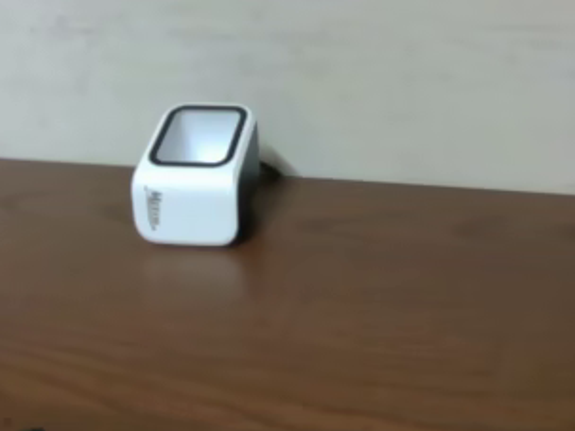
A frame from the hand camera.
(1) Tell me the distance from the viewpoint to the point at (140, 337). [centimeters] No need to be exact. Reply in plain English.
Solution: Measured from the camera, the point at (140, 337) is 42 cm away.
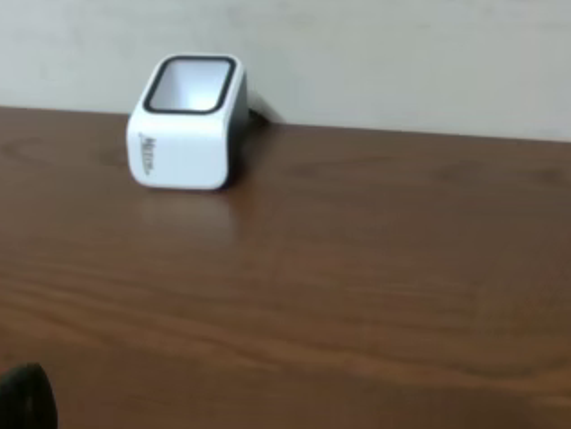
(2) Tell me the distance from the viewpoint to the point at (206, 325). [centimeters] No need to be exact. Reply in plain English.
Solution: Measured from the camera, the point at (206, 325) is 37 cm away.
